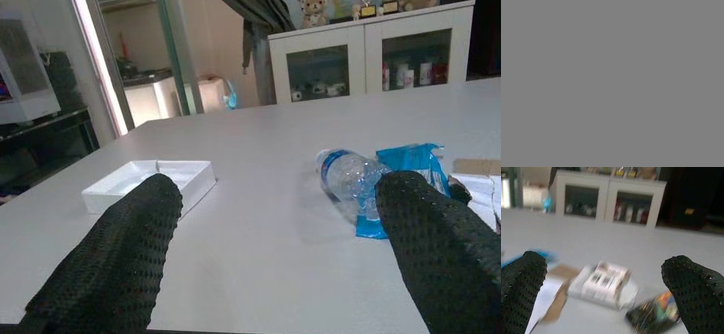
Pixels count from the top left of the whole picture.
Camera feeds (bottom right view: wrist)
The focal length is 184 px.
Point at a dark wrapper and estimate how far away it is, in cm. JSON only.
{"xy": [654, 314], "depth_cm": 26.8}
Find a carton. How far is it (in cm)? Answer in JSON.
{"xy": [603, 280], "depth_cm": 33.4}
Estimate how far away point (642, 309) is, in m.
0.272
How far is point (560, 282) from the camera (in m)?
0.329
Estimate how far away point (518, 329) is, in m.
0.072
